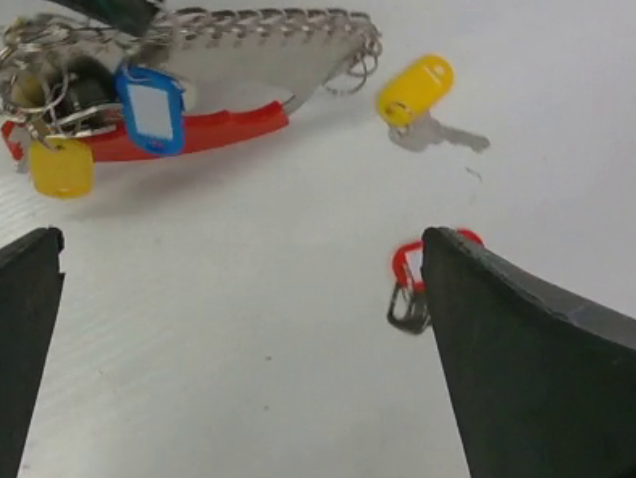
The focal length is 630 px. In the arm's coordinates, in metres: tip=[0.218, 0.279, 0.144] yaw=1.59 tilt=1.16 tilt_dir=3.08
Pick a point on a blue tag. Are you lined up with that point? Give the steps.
Blue tag: pixel (150, 94)
Going straight down, the gripper lands at: (187, 285)
Error right in the image ≈ -0.021 m
Error up in the image ≈ 0.055 m
Image right, in the arm's axes = (cos(yaw), sin(yaw)) = (cos(1.59), sin(1.59)) = (-0.019, 1.000)
Image up, in the arm's axes = (-sin(yaw), cos(yaw)) = (-1.000, -0.019)
Move = error right × image right + error up × image up = -0.021 × (-0.019, 1.000) + 0.055 × (-1.000, -0.019) = (-0.055, -0.022) m
Target = tip + move = (0.218, 0.279) + (-0.055, -0.022) = (0.163, 0.257) m
Length of the move = √((-0.055)² + (-0.022)²) = 0.059 m
Lined up (within 0.02 m)? 0.059 ≥ 0.02, so no
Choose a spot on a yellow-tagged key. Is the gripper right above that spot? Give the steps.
Yellow-tagged key: pixel (417, 89)
Going straight down, the gripper lands at: (187, 285)
Error right in the image ≈ 0.111 m
Error up in the image ≈ 0.096 m
Image right, in the arm's axes = (cos(yaw), sin(yaw)) = (cos(1.59), sin(1.59)) = (-0.019, 1.000)
Image up, in the arm's axes = (-sin(yaw), cos(yaw)) = (-1.000, -0.019)
Move = error right × image right + error up × image up = 0.111 × (-0.019, 1.000) + 0.096 × (-1.000, -0.019) = (-0.098, 0.109) m
Target = tip + move = (0.218, 0.279) + (-0.098, 0.109) = (0.120, 0.388) m
Length of the move = √((-0.098)² + 0.109²) = 0.147 m
Lined up (within 0.02 m)? 0.147 ≥ 0.02, so no
